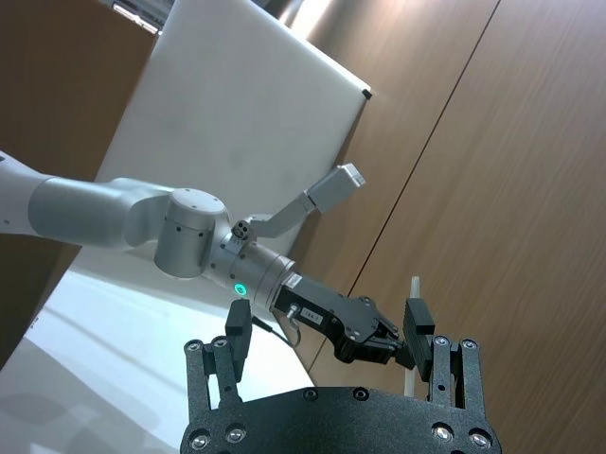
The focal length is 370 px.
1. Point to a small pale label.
(315, 318)
